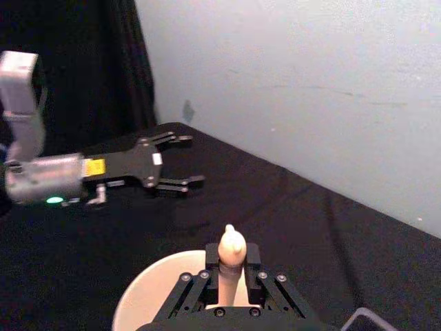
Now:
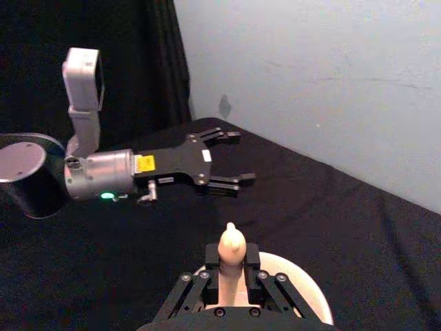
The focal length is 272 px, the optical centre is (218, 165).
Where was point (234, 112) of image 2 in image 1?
[197, 116]
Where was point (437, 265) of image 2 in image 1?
[371, 256]
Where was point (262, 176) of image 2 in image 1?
[219, 177]
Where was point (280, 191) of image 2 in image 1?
[236, 193]
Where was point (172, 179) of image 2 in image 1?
[123, 182]
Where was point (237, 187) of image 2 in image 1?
[185, 189]
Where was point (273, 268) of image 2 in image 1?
hidden
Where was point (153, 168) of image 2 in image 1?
[102, 172]
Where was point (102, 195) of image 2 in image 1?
[48, 200]
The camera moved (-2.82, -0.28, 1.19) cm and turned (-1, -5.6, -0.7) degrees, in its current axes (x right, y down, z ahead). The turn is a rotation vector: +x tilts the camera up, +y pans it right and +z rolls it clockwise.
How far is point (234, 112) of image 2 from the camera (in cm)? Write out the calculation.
In image 1: (197, 116)
Lens distortion: small
With the camera's turn undone = (197, 116) rotated by (1, 5.6, 0.7) degrees = (224, 111)
Disparity in x = 224 − 234 = -10 px
Pixels from centre = 224 − 218 = 6 px
Depth = (focal length × move right − pixels from centre × move ahead) / disparity = (272 × (-2.82) − 6 × 1.19) / (-10) = (-767.04 − 7.14) / (-10) = -774.18 / (-10) = 77.4 cm
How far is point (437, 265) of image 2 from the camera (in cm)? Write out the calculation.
In image 1: (371, 256)
Lens distortion: small
With the camera's turn undone = (371, 256) rotated by (1, 5.6, 0.7) degrees = (406, 258)
Disparity in x = 406 − 437 = -31 px
Pixels from centre = 406 − 218 = 188 px
Depth = (focal length × move right − pixels from centre × move ahead) / disparity = (272 × (-2.82) − 188 × 1.19) / (-31) = (-767.04 − 223.72) / (-31) = -990.76 / (-31) = 32.0 cm
